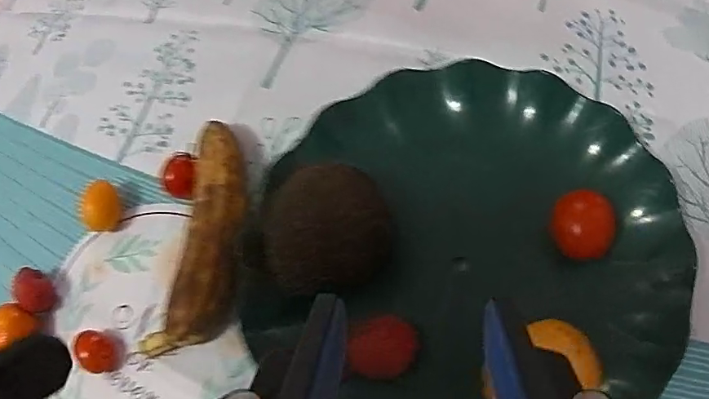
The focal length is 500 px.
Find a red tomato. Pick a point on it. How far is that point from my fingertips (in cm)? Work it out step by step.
Where the fingertips would meet: pixel (418, 315), depth ≈ 12.9 cm
Red tomato: pixel (582, 227), depth ≈ 24.0 cm
Forward = object depth − fingertip depth = 24.0 − 12.9 = 11.1 cm
Right of the fingertips ≈ 8.3 cm
Down from the fingertips ≈ -1.2 cm
Distance = √(forward² + right² + down²) = √(11.1² + 8.3² + (-1.2)²) = 13.9 cm
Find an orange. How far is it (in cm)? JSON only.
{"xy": [11, 322], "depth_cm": 25.0}
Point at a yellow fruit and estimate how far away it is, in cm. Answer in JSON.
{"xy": [101, 204], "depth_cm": 28.9}
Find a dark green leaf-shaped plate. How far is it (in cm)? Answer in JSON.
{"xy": [473, 149], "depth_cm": 28.8}
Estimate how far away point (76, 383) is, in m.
0.259
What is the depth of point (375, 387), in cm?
23.8
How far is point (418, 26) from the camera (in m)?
0.348
